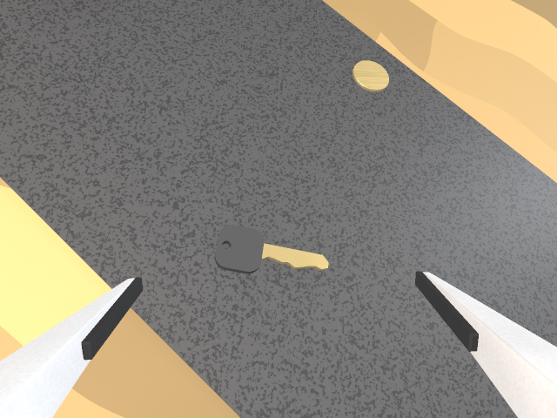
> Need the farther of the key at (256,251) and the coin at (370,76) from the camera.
The coin
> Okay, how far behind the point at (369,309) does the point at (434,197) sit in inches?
Approximately 1.4 inches
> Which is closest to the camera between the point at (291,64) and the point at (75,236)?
The point at (75,236)
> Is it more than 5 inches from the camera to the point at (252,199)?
Yes
